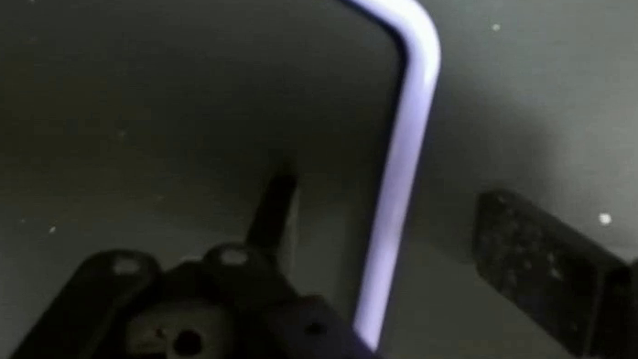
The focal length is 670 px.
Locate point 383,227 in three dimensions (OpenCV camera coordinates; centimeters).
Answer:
(1.5, 1.1, 16.2)

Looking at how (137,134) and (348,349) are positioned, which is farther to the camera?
(137,134)

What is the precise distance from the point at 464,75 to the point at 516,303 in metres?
0.051

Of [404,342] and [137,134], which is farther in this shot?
[404,342]

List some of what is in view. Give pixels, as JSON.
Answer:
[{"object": "hanger", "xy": [401, 160]}]

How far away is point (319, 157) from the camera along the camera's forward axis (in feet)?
0.524

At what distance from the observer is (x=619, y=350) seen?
99 millimetres

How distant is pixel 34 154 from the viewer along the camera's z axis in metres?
0.160

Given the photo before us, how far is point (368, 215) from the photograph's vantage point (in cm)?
16.5

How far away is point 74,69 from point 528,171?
0.356 ft

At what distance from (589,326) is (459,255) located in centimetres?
6.8

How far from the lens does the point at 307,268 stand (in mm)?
171

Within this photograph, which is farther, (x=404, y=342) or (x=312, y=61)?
(x=404, y=342)

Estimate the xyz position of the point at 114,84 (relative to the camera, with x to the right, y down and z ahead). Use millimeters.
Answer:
(-48, -22, 153)

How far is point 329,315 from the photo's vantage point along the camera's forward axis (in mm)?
100

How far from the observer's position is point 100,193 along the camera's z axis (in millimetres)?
164

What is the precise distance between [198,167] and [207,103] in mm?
16

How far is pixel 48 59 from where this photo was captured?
0.151 metres
